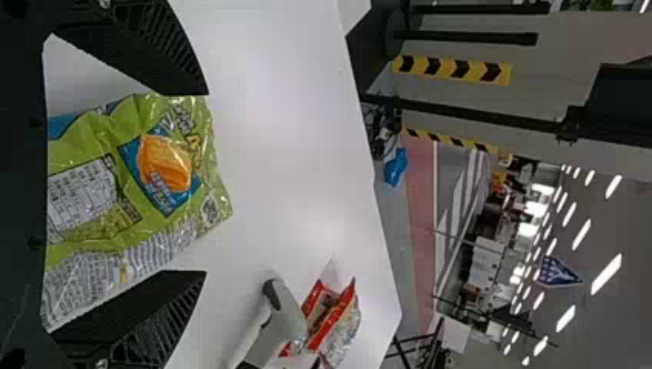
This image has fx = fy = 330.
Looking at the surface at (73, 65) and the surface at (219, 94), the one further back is the surface at (219, 94).
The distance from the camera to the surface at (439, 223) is 572.5 centimetres.
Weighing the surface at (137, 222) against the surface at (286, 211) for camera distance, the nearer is the surface at (137, 222).
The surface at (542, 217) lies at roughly 1011.0 centimetres from the camera.
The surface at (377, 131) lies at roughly 246.0 centimetres from the camera.
